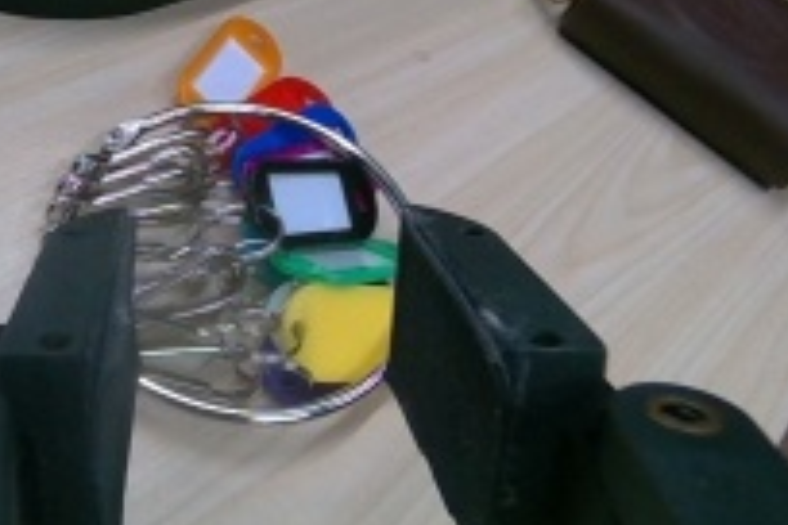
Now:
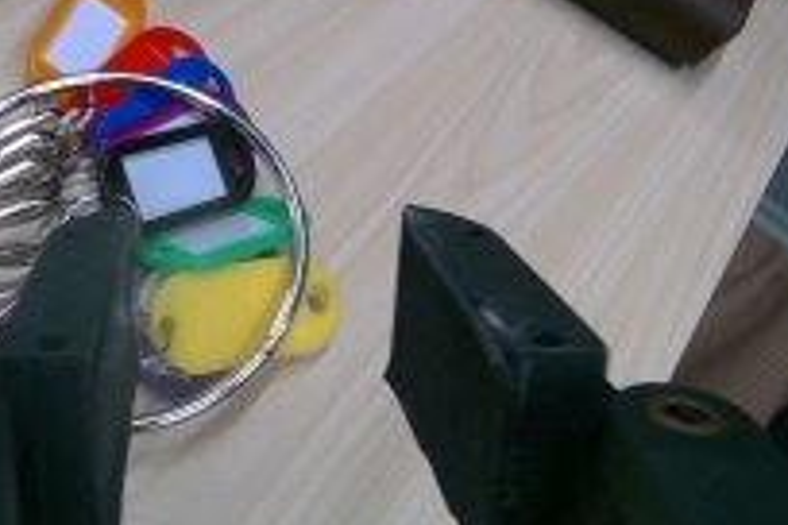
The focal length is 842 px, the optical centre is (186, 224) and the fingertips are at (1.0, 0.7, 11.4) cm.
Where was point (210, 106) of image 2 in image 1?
[340, 145]
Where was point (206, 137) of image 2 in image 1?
[338, 172]
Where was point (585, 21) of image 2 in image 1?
[678, 134]
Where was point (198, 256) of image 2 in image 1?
[330, 272]
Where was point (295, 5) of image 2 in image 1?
[413, 80]
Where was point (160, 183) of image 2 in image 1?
[297, 204]
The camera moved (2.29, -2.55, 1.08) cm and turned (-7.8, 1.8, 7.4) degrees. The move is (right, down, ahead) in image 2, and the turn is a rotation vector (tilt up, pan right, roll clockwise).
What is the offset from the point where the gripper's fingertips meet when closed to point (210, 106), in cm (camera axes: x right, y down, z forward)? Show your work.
In image 1: (340, 145)
Lens distortion: small
Without the rotation = (340, 145) rotated by (7.8, -1.8, -7.4) degrees = (297, 10)
Shift in y = 10 − 106 = -96 px
Pixels from centre = 10 − 224 = -214 px
Depth = (focal length × move down − pixels from centre × move ahead) ÷ shift = (842 × (-2.55) − (-214) × 1.08) ÷ (-96) = (-2147.1 − (-231.12)) ÷ (-96) = -1915.98 ÷ (-96) = 20.0 cm
Right of the camera = (x − centre x) × depth ÷ focal length = (210 − 186) × 20.0 ÷ 842 = 0.6 cm
Down from the camera = (y − centre y) × depth ÷ focal length = (106 − 224) × 20.0 ÷ 842 = -2.8 cm
Offset = (right, down, depth) − fingertips = (0.6, -2.8, 20.0) − (1.0, 0.7, 11.4) = (-0.4, -3.5, 8.6) cm
Between the fingers? no
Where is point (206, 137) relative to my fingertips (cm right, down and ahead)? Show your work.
In image 1: (338, 172)
Lens distortion: small
Without the rotation = (338, 172) rotated by (7.8, -1.8, -7.4) degrees = (298, 38)
Shift in y = 38 − 137 = -99 px
Pixels from centre = 38 − 224 = -186 px
Depth = (focal length × move down − pixels from centre × move ahead) ÷ shift = (842 × (-2.55) − (-186) × 1.08) ÷ (-99) = (-2147.1 − (-200.88)) ÷ (-99) = -1946.22 ÷ (-99) = 19.7 cm
Right of the camera = (x − centre x) × depth ÷ focal length = (206 − 186) × 19.7 ÷ 842 = 0.5 cm
Down from the camera = (y − centre y) × depth ÷ focal length = (137 − 224) × 19.7 ÷ 842 = -2.0 cm
Offset = (right, down, depth) − fingertips = (0.5, -2.0, 19.7) − (1.0, 0.7, 11.4) = (-0.5, -2.7, 8.3) cm
Between the fingers? no
